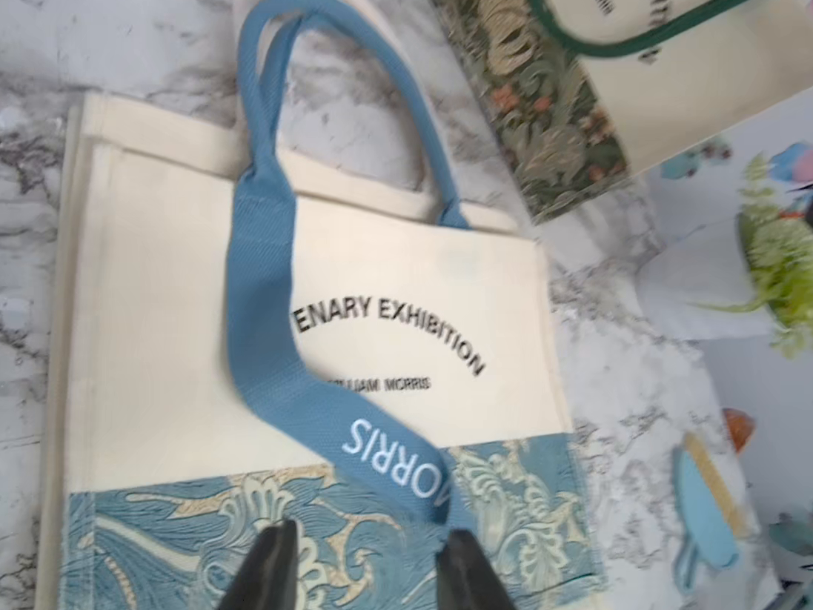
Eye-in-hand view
If this photo were cropped to just its left half, would most of the bag located at (632, 29) survive the crop? -> no
Where would you grab the bag located at (632, 29), its left or right side, to pull it in toward the middle of the image? -> left
